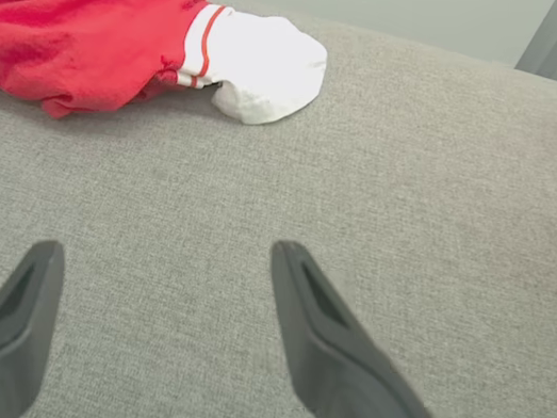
Question: Compute the depth of point 545,0 in camera coordinates. Tell me briefly.
Answer: The camera sees point 545,0 at a depth of 81.1 cm.

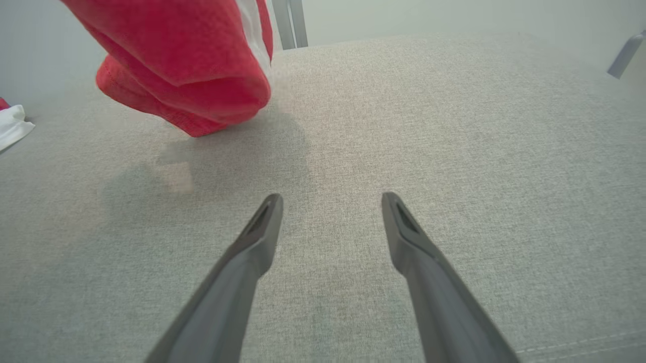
Question: Compute the depth of point 290,143 in camera coordinates. Tell me briefly.
Answer: The camera sees point 290,143 at a depth of 24.2 cm.

